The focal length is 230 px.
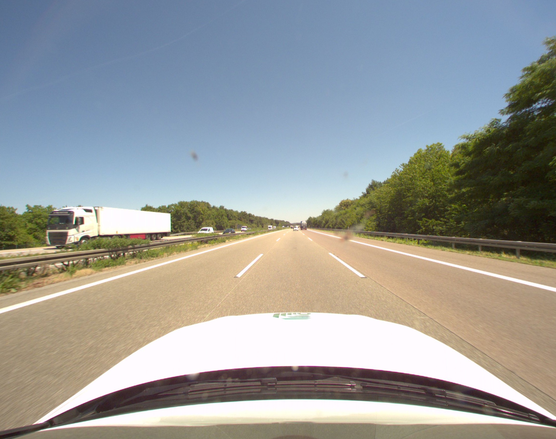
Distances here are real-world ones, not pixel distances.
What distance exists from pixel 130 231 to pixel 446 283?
3177 cm

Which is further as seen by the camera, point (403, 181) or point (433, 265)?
point (403, 181)

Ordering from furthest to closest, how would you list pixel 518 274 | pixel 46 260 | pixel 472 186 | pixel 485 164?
pixel 472 186 > pixel 485 164 > pixel 46 260 > pixel 518 274

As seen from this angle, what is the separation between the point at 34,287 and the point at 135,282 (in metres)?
2.59

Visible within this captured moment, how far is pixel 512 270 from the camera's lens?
7.05m

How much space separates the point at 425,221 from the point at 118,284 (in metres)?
25.8

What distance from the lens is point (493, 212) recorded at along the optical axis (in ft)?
47.8

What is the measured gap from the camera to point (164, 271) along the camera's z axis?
8286 mm

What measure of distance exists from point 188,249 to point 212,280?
10.4 meters

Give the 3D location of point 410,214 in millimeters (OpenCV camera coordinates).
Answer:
(15375, -603, 26406)

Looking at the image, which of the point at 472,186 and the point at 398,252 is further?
the point at 472,186

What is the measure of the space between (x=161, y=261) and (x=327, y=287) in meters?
8.44

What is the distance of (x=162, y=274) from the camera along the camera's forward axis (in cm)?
796

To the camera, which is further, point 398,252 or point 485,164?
point 485,164

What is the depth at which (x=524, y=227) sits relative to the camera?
14.0 meters

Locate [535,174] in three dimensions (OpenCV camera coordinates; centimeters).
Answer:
(1576, -273, 1358)

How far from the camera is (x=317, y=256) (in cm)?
1139

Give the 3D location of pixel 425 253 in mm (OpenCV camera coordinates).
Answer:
(7552, 1728, 11554)

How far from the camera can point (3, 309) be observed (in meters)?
4.73

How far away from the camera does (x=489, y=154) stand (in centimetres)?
1393

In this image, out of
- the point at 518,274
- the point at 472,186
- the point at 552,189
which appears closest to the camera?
the point at 518,274

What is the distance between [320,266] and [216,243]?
1534cm

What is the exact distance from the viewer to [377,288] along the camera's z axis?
17.5 feet
